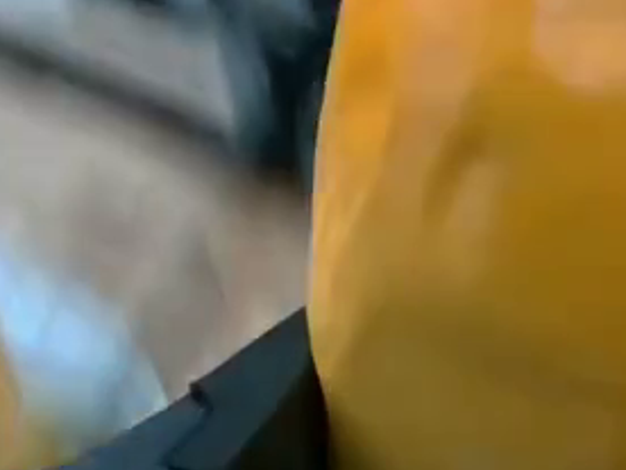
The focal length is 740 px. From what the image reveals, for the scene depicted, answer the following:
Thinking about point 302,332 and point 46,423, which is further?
point 46,423

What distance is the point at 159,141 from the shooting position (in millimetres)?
694

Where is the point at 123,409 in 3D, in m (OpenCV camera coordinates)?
(-0.107, 0.102, 0.465)

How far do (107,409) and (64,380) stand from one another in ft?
0.101

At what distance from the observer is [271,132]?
28.00 inches

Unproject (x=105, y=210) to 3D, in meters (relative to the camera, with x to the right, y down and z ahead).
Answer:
(-0.152, -0.020, 0.597)

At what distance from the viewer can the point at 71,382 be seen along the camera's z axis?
46.8cm

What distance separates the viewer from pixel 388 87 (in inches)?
2.87

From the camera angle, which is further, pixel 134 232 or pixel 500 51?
pixel 134 232

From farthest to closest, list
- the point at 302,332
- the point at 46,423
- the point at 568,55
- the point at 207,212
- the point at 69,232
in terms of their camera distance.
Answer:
the point at 207,212 > the point at 69,232 > the point at 46,423 > the point at 302,332 > the point at 568,55

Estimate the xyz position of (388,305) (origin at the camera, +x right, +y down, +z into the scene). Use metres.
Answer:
(0.008, 0.007, 0.077)

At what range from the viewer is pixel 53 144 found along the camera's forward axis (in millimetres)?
636

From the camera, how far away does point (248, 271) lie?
0.602 metres

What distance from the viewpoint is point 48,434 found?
0.437 meters

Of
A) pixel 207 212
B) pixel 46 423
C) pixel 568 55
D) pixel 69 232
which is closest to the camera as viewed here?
pixel 568 55

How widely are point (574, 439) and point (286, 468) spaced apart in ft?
0.100

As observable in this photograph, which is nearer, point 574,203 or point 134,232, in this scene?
point 574,203

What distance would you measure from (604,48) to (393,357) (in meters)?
0.038

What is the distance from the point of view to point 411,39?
71 millimetres

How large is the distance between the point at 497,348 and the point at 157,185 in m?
0.588

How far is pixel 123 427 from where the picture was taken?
45.5 centimetres

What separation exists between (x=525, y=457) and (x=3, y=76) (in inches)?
27.01
